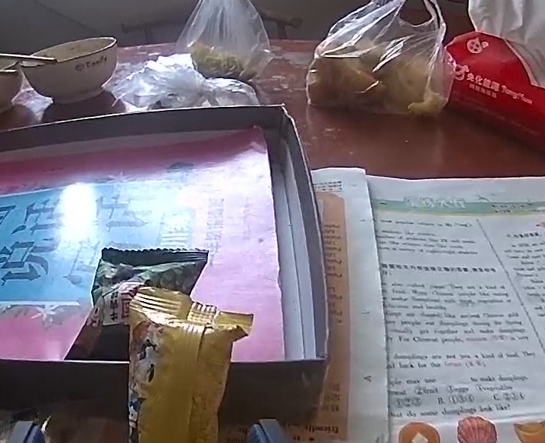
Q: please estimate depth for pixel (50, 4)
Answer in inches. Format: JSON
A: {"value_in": 46.3}
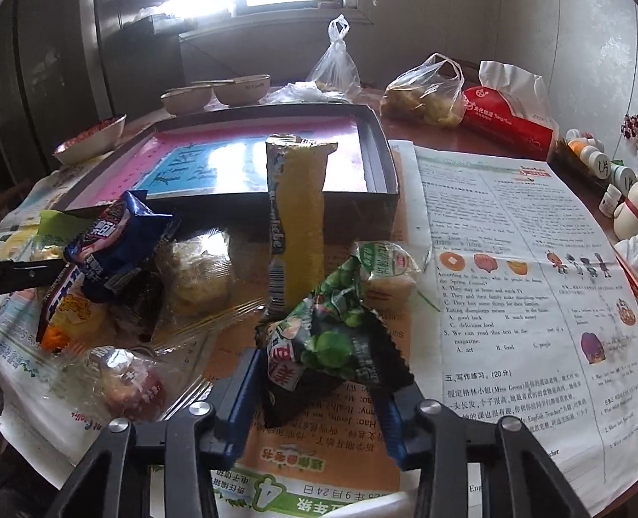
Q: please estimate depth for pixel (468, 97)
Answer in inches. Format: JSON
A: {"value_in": 14.8}
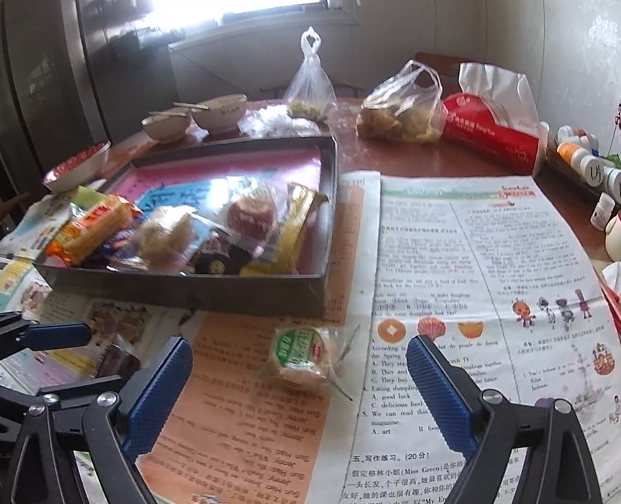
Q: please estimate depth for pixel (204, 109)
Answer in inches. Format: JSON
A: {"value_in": 17.3}
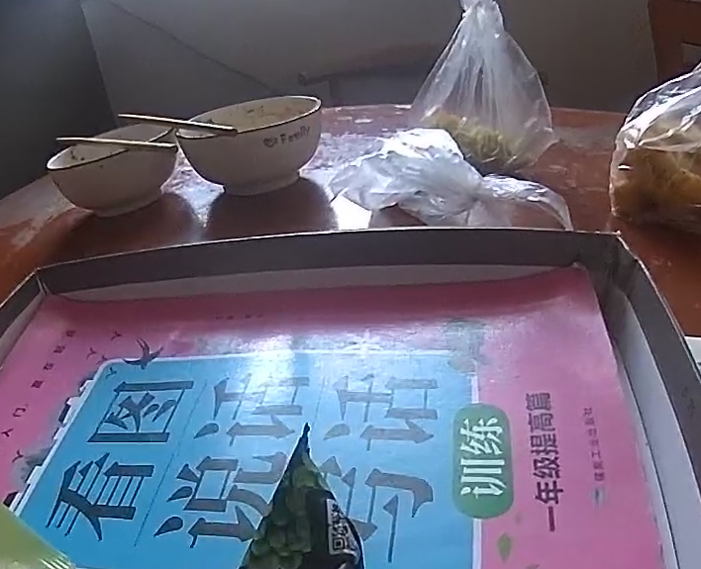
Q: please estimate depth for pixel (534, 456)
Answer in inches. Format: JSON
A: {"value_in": 7.5}
